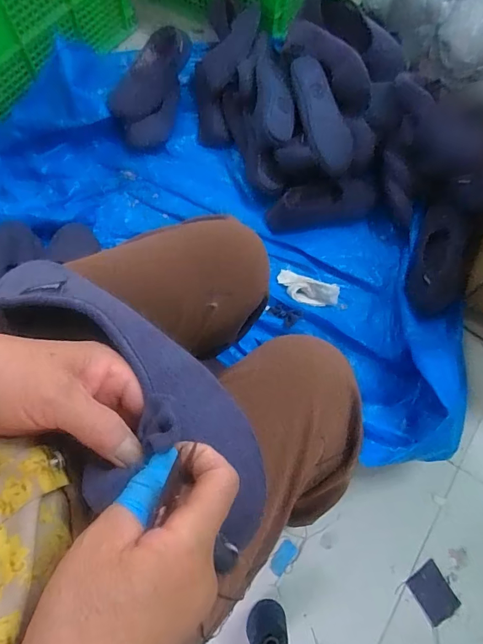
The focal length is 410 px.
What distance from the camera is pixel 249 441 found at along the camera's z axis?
259 mm

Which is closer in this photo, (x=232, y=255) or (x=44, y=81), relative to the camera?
(x=232, y=255)

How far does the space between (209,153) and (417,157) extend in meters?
0.483

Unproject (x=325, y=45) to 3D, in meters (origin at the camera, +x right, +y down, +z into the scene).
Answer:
(0.177, -0.581, 0.870)

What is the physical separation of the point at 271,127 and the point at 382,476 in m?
0.742

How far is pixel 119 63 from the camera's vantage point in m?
1.088

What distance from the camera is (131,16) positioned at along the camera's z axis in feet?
3.817

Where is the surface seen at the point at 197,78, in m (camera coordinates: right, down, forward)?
(-0.112, -0.625, 1.060)

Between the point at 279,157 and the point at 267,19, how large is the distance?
44.1 centimetres

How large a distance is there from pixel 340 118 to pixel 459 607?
3.090 ft

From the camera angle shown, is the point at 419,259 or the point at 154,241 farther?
the point at 419,259

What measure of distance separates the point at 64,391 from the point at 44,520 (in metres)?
0.092

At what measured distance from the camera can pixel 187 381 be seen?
0.277 m

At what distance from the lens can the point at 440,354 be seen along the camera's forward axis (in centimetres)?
74.6

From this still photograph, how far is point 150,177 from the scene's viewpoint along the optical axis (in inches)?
38.50

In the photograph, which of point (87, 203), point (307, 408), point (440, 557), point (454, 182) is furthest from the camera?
point (87, 203)

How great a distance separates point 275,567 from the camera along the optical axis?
0.711 meters

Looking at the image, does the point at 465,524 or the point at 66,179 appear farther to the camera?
the point at 66,179

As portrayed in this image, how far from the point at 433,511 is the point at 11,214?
978 millimetres

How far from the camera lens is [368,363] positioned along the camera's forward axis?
0.834 m

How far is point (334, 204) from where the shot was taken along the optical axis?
95.5 cm

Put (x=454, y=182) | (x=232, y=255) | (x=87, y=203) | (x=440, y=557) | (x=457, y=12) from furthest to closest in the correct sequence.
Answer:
(x=457, y=12) > (x=87, y=203) > (x=454, y=182) > (x=440, y=557) > (x=232, y=255)

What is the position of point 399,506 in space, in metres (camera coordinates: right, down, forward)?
(0.290, 0.339, 0.761)
